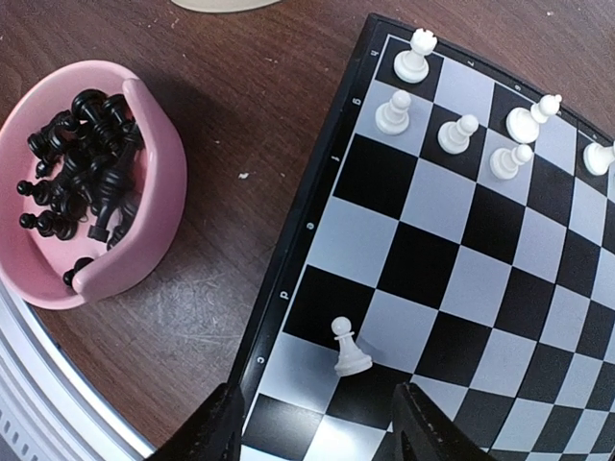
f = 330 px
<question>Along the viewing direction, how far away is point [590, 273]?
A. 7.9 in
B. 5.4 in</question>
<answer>B</answer>
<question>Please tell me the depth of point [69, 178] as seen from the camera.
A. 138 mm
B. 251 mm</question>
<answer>A</answer>
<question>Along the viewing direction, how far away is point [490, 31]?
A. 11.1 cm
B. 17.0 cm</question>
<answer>B</answer>
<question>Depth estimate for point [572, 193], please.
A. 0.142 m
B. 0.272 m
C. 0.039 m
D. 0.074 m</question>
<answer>A</answer>
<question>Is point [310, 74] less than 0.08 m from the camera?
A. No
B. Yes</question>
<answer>A</answer>
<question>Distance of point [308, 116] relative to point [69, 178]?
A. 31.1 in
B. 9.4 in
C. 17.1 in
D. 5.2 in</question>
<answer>D</answer>
